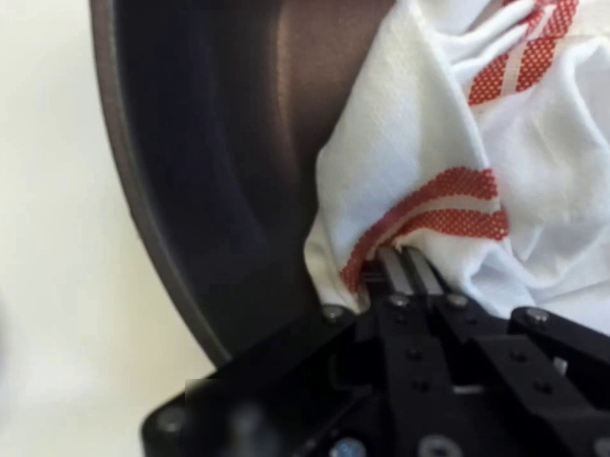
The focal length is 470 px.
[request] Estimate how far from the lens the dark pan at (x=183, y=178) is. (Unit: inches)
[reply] 6.1 in
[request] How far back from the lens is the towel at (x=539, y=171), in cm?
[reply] 15.7 cm
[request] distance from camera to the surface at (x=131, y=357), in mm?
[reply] 204 mm
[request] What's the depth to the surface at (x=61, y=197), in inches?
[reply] 7.6 in
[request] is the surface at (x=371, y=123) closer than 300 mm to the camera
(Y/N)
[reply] Y
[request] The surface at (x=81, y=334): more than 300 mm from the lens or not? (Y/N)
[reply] N
